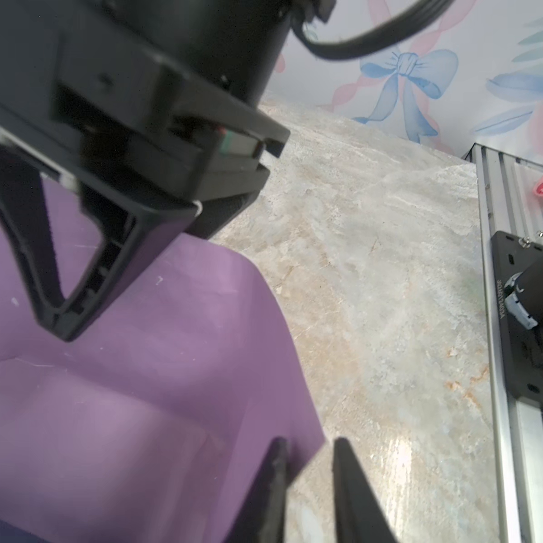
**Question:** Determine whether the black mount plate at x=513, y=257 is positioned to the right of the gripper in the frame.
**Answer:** yep

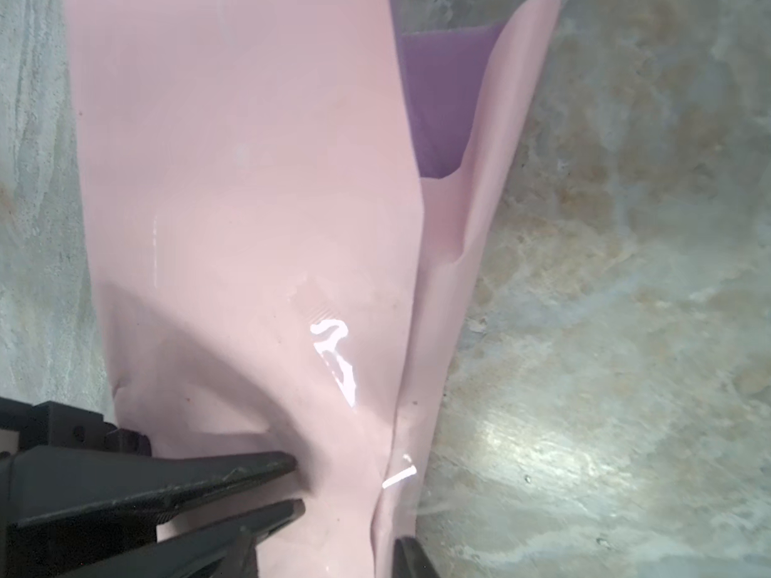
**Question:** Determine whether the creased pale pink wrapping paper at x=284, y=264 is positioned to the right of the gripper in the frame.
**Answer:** nope

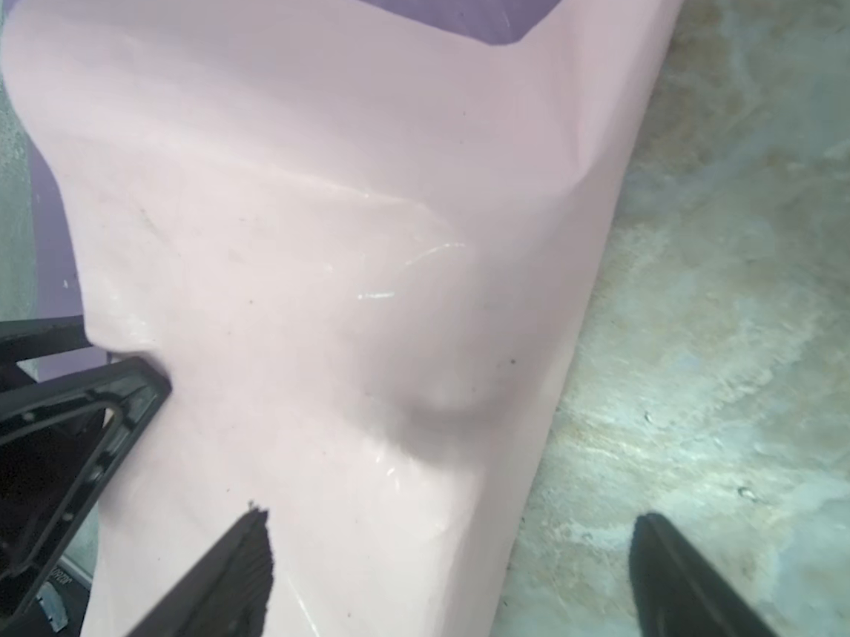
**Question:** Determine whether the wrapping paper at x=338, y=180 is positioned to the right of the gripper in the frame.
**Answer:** nope

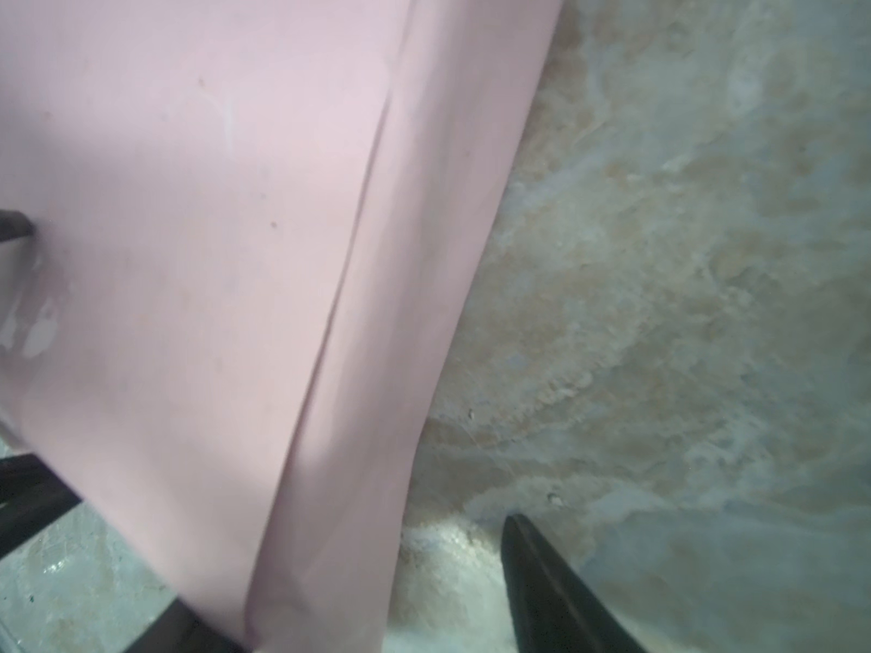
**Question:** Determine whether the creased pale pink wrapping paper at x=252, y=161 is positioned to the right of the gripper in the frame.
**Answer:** nope

